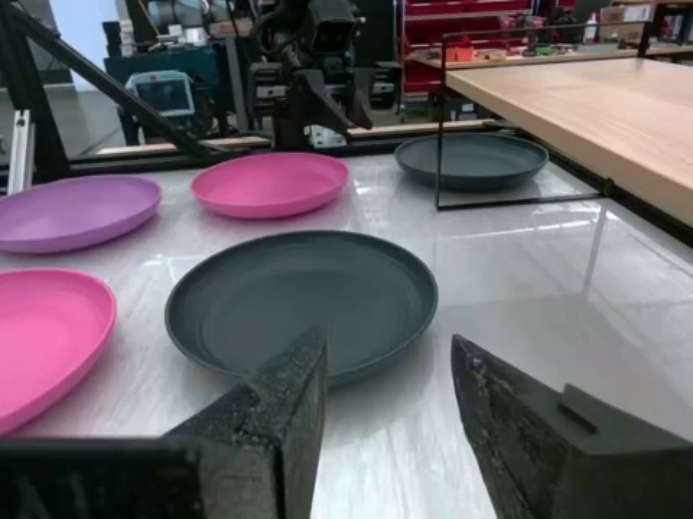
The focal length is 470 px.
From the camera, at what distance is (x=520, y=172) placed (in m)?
0.537

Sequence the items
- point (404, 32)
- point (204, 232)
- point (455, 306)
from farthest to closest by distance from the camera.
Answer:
point (404, 32) → point (204, 232) → point (455, 306)

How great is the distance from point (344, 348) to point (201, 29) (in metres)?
2.646

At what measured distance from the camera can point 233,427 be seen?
0.061 meters

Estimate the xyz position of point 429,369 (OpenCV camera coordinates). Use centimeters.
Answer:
(5.2, 7.0, 29.7)

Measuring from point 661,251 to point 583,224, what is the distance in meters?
0.073

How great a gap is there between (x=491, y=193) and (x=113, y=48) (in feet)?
8.613

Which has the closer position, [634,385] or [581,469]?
[581,469]

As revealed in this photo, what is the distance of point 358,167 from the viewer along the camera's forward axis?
63.3 cm

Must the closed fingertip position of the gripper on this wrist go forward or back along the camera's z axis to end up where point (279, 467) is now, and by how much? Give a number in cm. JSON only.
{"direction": "back", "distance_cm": 4.8}

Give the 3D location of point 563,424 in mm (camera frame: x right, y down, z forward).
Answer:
(29, 22, 62)

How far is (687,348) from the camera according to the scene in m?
0.303

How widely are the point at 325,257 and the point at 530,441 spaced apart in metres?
0.342

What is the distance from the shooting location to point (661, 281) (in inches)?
14.66

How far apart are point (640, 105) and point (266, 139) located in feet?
1.790

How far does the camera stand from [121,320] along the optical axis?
1.175 feet

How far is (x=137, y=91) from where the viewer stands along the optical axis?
243.8cm

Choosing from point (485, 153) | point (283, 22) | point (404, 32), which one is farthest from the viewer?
point (404, 32)

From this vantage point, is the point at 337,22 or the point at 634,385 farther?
the point at 337,22

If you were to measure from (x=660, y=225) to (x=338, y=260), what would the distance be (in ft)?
1.036

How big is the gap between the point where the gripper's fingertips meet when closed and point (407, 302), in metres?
0.237

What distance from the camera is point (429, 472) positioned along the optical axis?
9.11 inches

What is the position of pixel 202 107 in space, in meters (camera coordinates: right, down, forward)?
(-0.812, -0.859, 2.614)

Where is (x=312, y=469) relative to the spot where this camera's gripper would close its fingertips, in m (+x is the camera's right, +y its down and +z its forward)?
(-0.014, 0.020, -0.024)

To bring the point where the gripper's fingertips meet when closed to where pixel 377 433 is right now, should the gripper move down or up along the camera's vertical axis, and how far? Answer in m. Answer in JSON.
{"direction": "down", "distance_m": 0.076}

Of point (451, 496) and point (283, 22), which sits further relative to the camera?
point (283, 22)

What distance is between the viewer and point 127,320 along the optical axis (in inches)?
14.08
